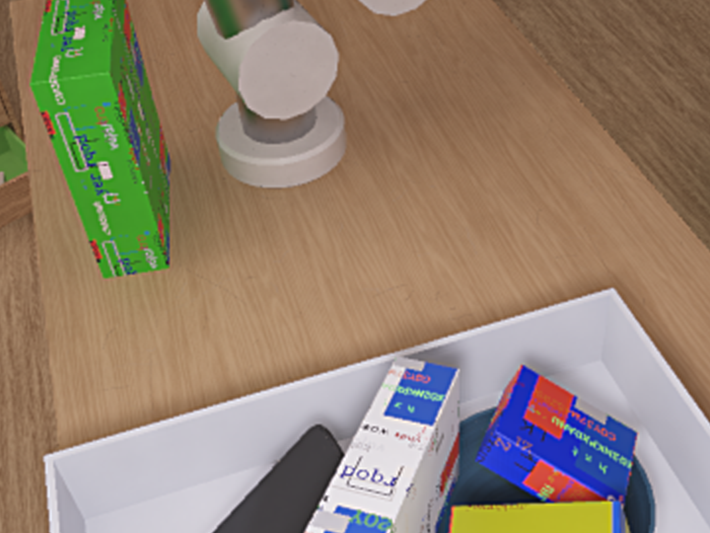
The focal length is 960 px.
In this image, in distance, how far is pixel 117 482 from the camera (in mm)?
652

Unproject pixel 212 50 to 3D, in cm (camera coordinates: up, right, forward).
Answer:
(19.2, -12.7, 86.0)

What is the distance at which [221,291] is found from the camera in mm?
818

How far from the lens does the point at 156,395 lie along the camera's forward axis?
0.744 meters

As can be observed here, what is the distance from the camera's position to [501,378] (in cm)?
70.4

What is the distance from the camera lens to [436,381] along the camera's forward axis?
21.63 inches

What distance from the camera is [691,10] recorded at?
2.653 metres

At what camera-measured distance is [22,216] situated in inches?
87.64

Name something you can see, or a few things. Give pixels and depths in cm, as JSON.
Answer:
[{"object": "box", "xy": [557, 443], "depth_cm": 56.6}]

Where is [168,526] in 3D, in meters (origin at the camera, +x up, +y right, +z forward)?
(-0.175, -0.126, 0.659)

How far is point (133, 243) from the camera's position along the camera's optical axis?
32.18 inches
